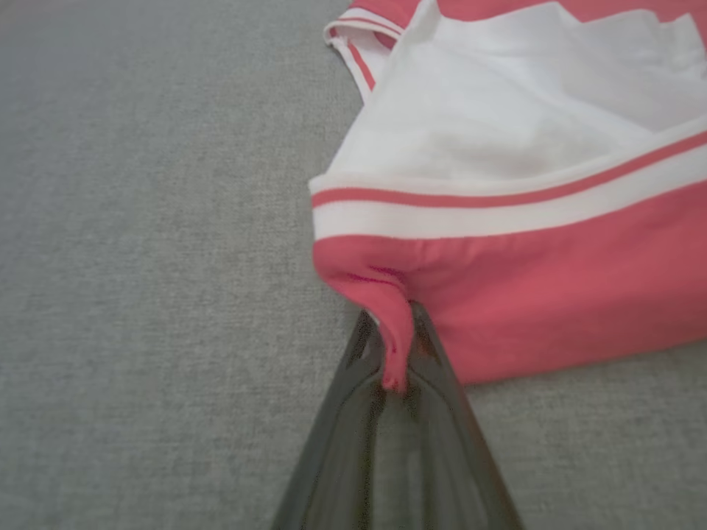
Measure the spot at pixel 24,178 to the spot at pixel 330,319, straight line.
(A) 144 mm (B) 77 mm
A

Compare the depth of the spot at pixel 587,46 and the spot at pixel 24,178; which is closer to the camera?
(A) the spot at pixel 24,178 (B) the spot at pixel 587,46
B

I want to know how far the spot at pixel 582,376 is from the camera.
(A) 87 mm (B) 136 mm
A

